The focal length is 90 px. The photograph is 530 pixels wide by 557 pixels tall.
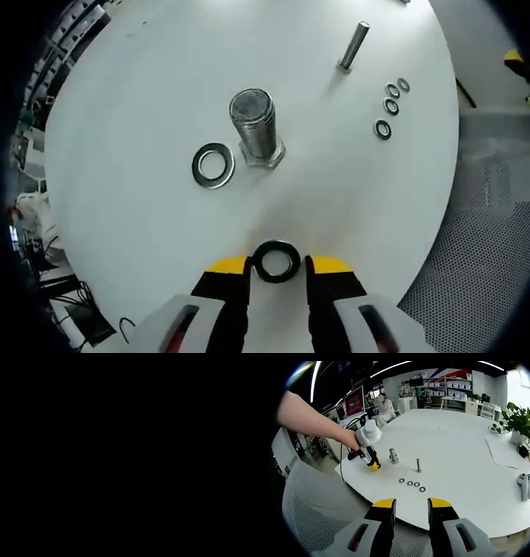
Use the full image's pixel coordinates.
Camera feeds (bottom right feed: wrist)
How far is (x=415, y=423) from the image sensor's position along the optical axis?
0.684 m

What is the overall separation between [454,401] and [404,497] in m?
5.470

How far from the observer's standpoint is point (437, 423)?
61.9cm

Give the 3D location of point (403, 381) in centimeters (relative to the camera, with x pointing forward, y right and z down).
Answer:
(400.1, 10.2, -470.1)

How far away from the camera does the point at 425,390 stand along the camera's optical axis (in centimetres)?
442.5

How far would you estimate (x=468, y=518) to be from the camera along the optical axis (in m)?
0.153

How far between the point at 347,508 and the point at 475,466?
0.540 m

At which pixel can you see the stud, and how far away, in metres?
[393,455], 0.369 metres

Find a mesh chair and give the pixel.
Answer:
[320,519]

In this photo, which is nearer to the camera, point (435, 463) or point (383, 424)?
point (435, 463)

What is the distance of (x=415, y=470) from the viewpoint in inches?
13.31

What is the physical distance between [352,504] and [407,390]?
221.27 inches

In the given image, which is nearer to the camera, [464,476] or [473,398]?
[464,476]

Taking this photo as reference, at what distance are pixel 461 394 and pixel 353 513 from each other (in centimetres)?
395.0

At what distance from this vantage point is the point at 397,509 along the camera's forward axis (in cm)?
24.2

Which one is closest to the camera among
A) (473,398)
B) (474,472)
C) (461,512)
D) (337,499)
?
(461,512)

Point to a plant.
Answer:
(520,420)

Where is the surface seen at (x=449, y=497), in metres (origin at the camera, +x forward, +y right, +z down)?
(0.225, 0.148, 0.117)

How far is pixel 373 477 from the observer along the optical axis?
0.360 metres

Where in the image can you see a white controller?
[524, 482]

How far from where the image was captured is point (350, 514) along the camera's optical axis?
0.829 ft
